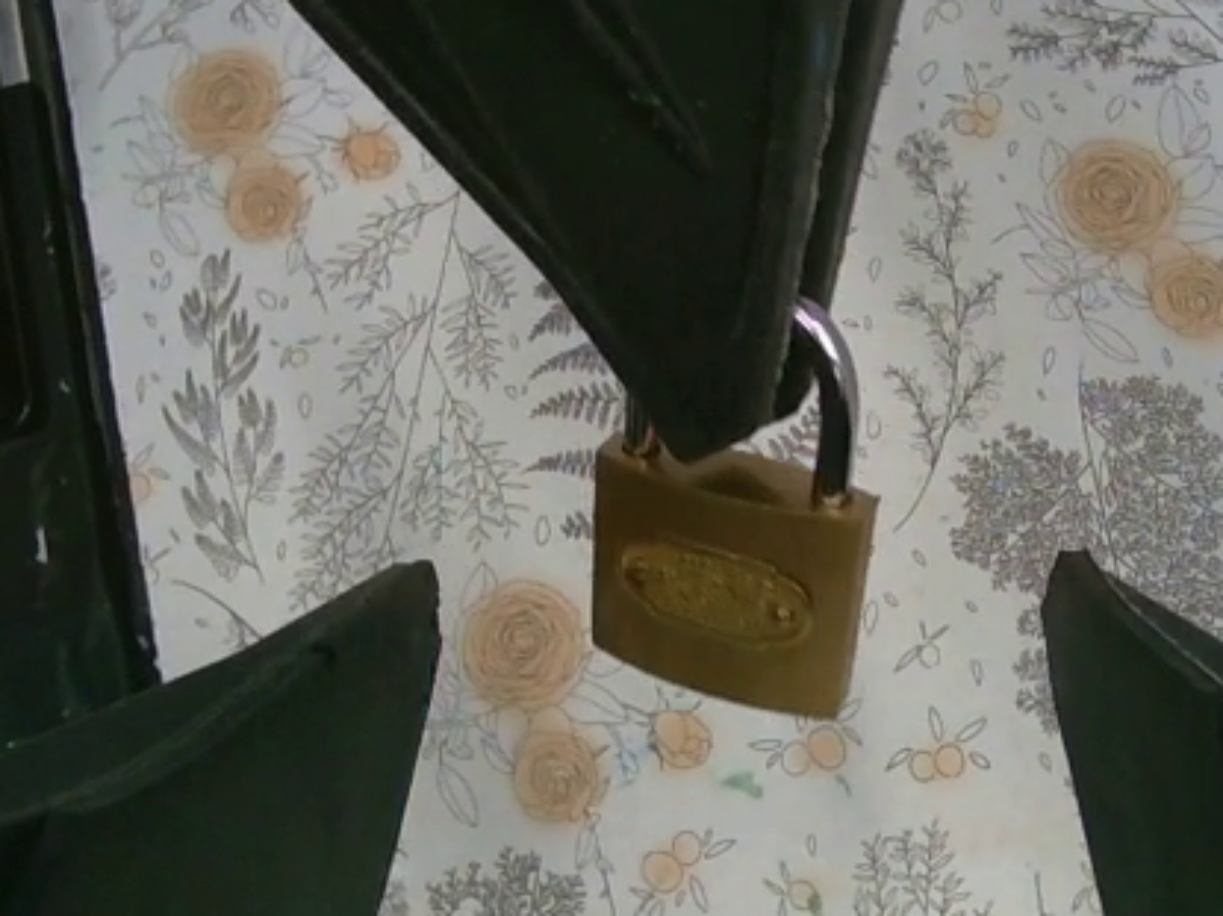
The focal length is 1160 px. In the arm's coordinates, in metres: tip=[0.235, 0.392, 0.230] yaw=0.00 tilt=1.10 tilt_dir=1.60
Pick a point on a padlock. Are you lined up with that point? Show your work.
Padlock: at (735, 552)
Spot straight below the gripper: (741, 588)
Error right in the picture ≈ -0.001 m
Error up in the picture ≈ 0.004 m
Picture right, in the arm's axes = (cos(yaw), sin(yaw)) = (cos(0.00), sin(0.00)) = (1.000, 0.000)
Picture up, in the arm's axes = (-sin(yaw), cos(yaw)) = (0.000, 1.000)
Move = error right · picture right + error up · picture up = -0.001 · (1.000, 0.000) + 0.004 · (0.000, 1.000) = (-0.001, 0.004) m
Goal = tip + move = (0.235, 0.392) + (-0.001, 0.004) = (0.234, 0.396) m
Length of the move = √((-0.001)² + 0.004²) = 0.004 m
Lined up (within 0.02 m)? 0.004 < 0.02, so yes
